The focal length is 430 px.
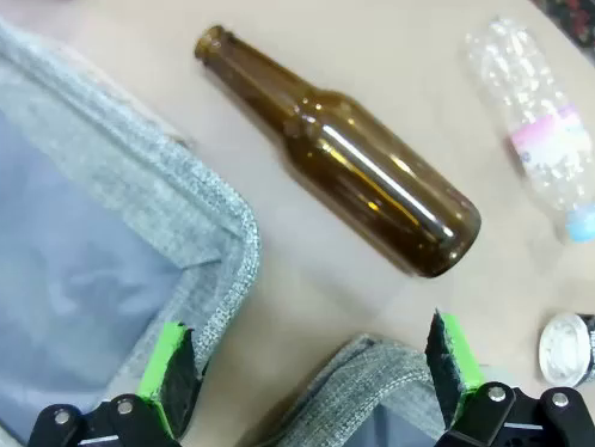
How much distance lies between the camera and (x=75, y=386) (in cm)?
23.5

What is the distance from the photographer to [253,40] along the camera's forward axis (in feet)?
0.92

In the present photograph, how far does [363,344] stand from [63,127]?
229 millimetres

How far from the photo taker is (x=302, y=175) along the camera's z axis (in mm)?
276

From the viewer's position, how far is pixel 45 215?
0.795 ft

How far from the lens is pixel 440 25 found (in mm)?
304

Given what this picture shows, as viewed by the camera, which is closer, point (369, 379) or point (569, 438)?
point (569, 438)

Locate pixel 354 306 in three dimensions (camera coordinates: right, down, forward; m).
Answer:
(0.036, 0.052, 0.270)

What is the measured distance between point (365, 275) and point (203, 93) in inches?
6.18

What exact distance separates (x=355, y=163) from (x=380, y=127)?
2.9 centimetres

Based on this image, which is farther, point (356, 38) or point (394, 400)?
point (356, 38)

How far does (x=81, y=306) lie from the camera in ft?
0.79

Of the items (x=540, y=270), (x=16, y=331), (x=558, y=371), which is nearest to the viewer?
(x=16, y=331)

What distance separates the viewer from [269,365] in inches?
10.13

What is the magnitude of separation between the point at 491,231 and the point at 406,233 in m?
0.10

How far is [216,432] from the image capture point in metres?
0.25

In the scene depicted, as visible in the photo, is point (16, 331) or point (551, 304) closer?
point (16, 331)

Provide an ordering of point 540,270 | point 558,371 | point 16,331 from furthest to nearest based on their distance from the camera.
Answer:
point 540,270 > point 558,371 > point 16,331

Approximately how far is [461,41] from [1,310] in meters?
0.38

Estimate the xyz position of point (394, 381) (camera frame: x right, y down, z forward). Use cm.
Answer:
(5.8, 9.4, 24.4)

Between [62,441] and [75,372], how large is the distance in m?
0.18

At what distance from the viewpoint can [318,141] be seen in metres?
0.23

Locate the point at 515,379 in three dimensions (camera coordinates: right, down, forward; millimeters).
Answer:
(161, 115, 281)
